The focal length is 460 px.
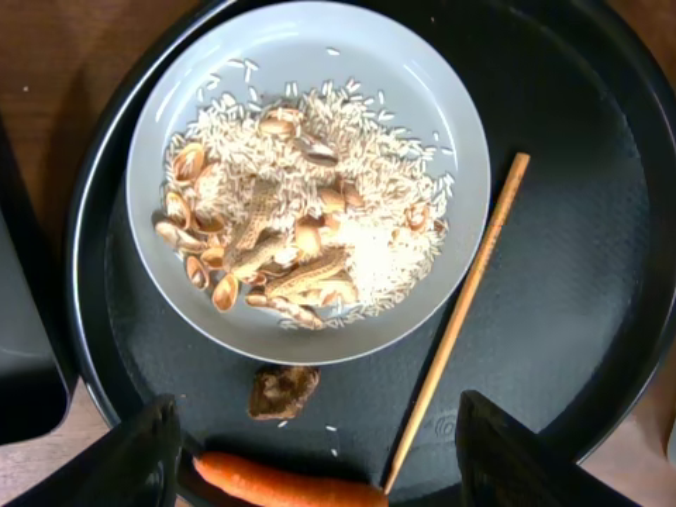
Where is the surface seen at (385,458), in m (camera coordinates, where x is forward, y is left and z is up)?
(0.310, -0.032, -0.139)

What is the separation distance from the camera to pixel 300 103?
231mm

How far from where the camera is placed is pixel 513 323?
295 millimetres

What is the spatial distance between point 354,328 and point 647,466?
0.269 m

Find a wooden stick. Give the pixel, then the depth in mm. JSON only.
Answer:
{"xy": [462, 310], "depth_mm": 281}

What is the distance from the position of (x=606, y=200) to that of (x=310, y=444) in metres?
0.240

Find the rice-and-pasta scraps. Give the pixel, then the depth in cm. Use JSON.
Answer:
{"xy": [293, 226], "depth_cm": 22.9}

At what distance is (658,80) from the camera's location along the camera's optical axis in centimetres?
24.7

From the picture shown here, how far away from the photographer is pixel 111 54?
8.72 inches

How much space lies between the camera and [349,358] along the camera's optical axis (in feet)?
0.868

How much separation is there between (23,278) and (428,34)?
25.0 centimetres

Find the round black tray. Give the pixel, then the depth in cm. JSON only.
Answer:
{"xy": [575, 211], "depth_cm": 28.1}

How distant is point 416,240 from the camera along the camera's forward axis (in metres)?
0.261

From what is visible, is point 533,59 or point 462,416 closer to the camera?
point 462,416

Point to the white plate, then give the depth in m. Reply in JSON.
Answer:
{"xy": [441, 113], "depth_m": 0.243}

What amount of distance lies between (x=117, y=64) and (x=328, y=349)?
188mm

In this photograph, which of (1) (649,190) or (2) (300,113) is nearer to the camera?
(2) (300,113)

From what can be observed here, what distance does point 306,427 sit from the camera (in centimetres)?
29.4

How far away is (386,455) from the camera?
31.0 centimetres

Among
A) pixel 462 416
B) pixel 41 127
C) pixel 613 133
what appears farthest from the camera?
pixel 613 133

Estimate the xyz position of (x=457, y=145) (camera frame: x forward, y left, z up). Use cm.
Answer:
(24.9, -6.4, 5.8)
